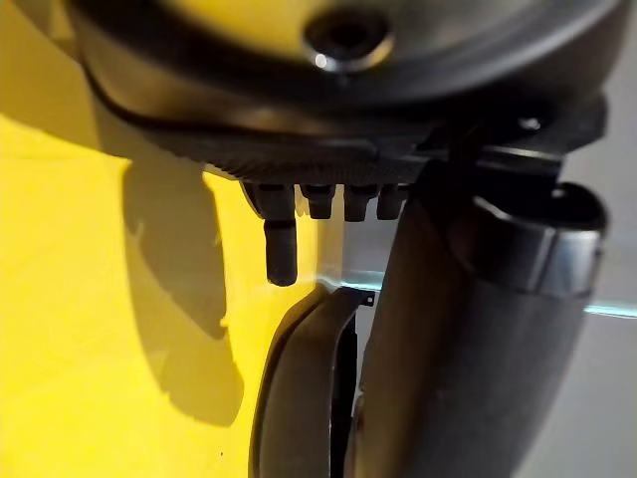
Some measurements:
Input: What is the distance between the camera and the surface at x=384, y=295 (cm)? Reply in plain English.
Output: About 6.8 centimeters.
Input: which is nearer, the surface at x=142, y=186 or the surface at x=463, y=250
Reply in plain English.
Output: I'd say the surface at x=463, y=250.
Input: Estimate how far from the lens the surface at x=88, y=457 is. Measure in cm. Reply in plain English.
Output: I'd say 6.2 centimeters.
